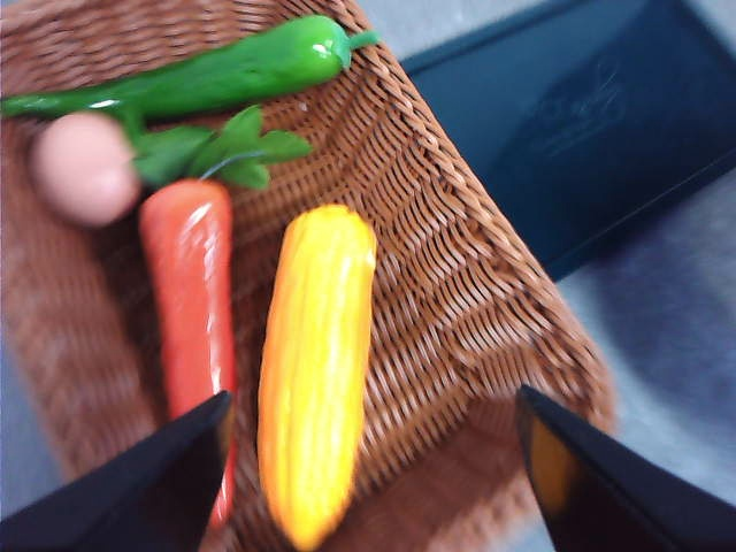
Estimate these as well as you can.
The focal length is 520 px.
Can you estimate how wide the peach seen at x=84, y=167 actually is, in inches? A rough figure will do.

About 2in across.

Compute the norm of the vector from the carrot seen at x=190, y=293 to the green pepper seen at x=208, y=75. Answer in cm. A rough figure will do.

Estimated: 11cm.

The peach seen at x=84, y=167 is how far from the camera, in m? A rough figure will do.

Depth: 0.23m.

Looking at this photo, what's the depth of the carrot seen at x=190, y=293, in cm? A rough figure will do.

Depth: 22cm.

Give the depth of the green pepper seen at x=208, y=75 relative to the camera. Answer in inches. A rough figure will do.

I'd estimate 10in.

